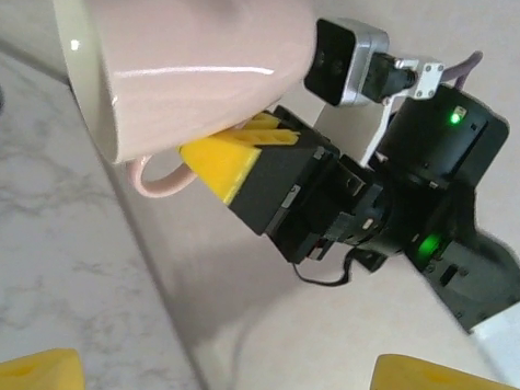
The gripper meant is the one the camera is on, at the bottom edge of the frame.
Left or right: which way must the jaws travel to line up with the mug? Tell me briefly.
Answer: The mug lies to the gripper's left.
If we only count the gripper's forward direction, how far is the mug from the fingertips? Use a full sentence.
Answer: Counting only the direction the gripper points, the mug is ahead of the jaw tips by 10.6 cm.
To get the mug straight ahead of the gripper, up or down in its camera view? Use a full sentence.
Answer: For pointing at the mug, the required shift in the wrist image is up.
